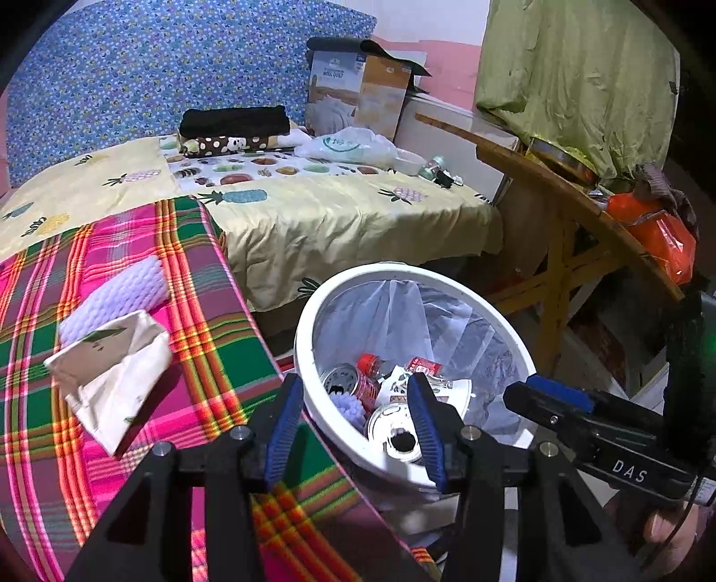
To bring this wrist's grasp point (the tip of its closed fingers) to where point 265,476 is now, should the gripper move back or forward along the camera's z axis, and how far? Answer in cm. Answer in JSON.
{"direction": "back", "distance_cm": 6.8}

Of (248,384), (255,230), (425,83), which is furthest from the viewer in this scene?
(425,83)

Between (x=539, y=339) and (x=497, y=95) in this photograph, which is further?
(x=497, y=95)

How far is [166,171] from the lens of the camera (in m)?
0.607

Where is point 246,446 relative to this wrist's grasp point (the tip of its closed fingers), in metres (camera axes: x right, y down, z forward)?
(-0.032, 0.006, -0.060)

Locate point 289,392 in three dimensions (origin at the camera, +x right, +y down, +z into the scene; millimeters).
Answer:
(-25, 33, 104)

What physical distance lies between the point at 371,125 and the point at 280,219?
0.857 metres

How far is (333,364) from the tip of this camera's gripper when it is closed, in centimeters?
15.8

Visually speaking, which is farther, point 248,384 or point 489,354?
point 489,354

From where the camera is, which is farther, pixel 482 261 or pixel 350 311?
pixel 482 261

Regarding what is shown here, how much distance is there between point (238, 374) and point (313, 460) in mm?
78

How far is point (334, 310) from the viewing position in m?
0.275

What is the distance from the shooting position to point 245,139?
2.649 feet

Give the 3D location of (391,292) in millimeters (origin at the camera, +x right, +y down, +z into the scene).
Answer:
(44, -20, 320)

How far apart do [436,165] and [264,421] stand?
1221 millimetres

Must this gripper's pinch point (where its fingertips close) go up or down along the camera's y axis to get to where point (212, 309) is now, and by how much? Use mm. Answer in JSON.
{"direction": "up", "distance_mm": 35}

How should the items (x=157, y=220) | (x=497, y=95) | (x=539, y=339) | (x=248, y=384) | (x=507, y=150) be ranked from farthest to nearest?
1. (x=497, y=95)
2. (x=539, y=339)
3. (x=507, y=150)
4. (x=157, y=220)
5. (x=248, y=384)

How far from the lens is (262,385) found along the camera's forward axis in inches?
6.95

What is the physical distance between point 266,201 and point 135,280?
0.435 meters

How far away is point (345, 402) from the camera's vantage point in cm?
21.2

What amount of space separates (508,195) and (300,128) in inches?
40.50

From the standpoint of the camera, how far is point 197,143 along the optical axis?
0.712 meters

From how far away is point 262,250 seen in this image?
1.645ft

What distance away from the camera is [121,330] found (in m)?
0.128

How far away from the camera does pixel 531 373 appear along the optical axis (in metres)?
0.236

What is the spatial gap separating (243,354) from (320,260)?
0.432 meters

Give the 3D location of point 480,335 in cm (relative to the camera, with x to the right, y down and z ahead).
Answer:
(15.4, 3.1, 31.1)
